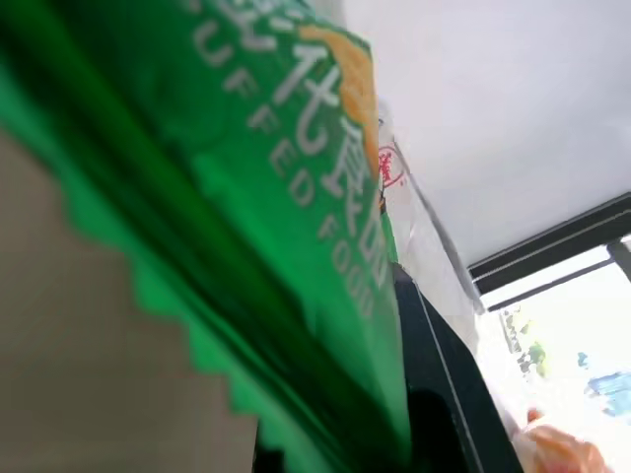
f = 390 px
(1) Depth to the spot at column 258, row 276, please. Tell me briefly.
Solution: Looks like 63 mm.
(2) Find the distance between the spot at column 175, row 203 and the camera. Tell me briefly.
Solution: Looks like 115 mm.
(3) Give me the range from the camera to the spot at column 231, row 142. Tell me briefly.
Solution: Approximately 83 mm.
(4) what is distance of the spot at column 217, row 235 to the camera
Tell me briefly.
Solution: 87 mm from the camera.
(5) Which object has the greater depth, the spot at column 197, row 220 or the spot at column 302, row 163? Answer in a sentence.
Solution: That would be the spot at column 197, row 220.
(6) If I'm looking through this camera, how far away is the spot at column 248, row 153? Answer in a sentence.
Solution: The depth is 77 mm.
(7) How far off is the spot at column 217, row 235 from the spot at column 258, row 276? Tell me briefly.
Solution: Looks like 27 mm.
